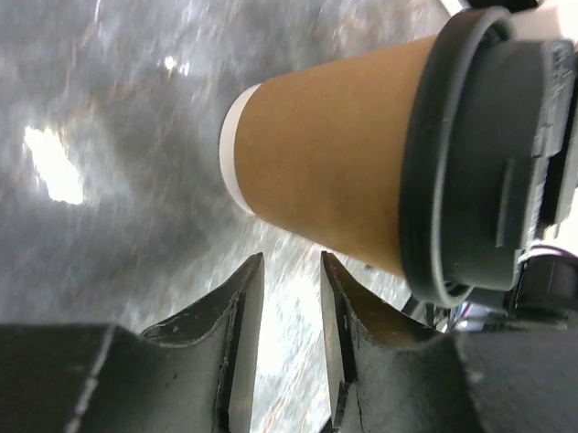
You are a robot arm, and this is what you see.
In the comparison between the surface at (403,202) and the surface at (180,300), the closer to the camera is the surface at (403,202).
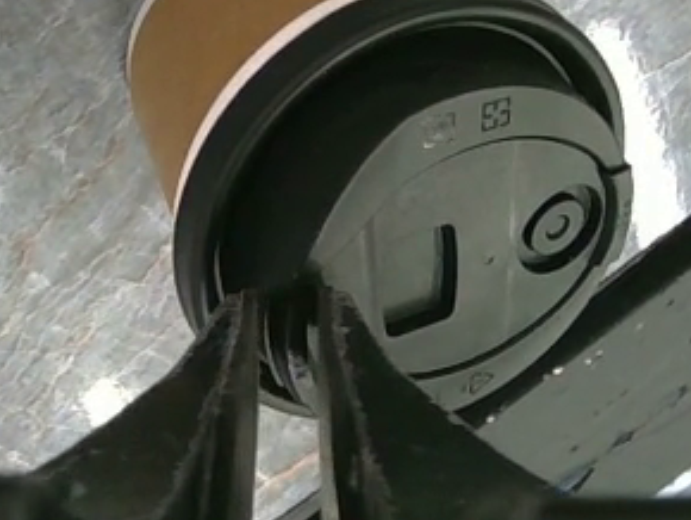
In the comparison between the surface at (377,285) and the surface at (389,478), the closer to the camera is the surface at (389,478).
